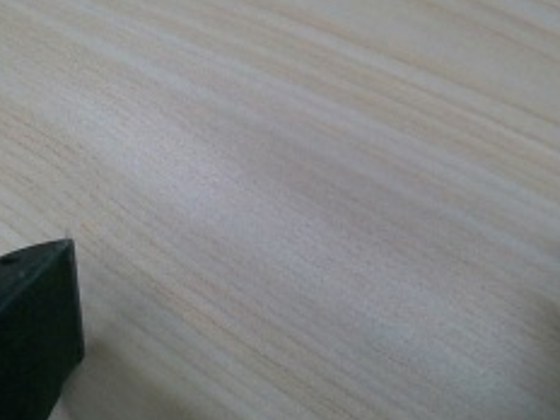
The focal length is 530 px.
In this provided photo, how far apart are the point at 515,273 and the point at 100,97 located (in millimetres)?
100

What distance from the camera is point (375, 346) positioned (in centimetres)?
9.8

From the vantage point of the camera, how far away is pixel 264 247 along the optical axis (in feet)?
0.351

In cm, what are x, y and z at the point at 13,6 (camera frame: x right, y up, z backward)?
(-7.1, 5.4, -13.9)

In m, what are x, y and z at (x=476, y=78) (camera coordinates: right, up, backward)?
(0.048, 0.032, -0.128)

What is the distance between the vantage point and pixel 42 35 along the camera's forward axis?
0.441ft

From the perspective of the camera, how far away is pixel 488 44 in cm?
13.3

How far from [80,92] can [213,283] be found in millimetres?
59

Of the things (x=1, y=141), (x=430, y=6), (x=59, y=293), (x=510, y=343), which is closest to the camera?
(x=59, y=293)

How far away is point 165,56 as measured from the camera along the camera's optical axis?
131 millimetres

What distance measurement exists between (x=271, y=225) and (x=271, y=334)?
0.075 feet

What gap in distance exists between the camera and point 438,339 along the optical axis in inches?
3.86

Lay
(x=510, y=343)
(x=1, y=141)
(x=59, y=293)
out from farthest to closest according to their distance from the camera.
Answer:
(x=1, y=141) > (x=510, y=343) > (x=59, y=293)

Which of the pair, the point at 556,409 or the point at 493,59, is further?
the point at 493,59

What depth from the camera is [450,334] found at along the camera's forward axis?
0.099 metres

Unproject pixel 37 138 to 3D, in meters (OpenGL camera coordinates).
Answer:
(-0.055, 0.016, -0.119)

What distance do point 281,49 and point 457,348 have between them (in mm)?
82

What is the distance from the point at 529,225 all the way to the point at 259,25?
0.081m

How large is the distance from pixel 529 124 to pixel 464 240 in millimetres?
36

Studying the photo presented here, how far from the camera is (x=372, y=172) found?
0.379 ft

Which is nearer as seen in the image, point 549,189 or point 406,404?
point 406,404

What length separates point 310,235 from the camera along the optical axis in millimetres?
108

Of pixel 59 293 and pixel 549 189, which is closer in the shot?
pixel 59 293
